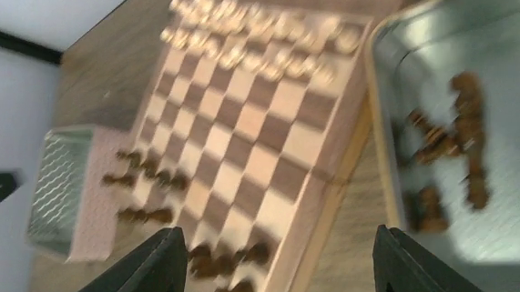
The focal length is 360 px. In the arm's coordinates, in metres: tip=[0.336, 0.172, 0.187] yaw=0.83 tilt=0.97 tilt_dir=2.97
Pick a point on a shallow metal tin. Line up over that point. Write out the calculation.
Shallow metal tin: pixel (498, 26)
Where the gripper would land: (448, 246)
Offset right in the picture ≈ 0.052 m
Offset up in the picture ≈ 0.134 m
Picture right, in the arm's axes = (cos(yaw), sin(yaw)) = (cos(0.83), sin(0.83)) = (0.675, 0.738)
Picture up, in the arm's axes = (-sin(yaw), cos(yaw)) = (-0.738, 0.675)
Move = offset right · picture right + offset up · picture up = 0.052 · (0.675, 0.738) + 0.134 · (-0.738, 0.675) = (-0.064, 0.129) m
Goal = tip + move = (0.336, 0.172) + (-0.064, 0.129) = (0.272, 0.301) m
Distance to move = √((-0.064)² + 0.129²) = 0.144 m
Lined up before the move (within 0.02 m)? 0.144 ≥ 0.02, so no
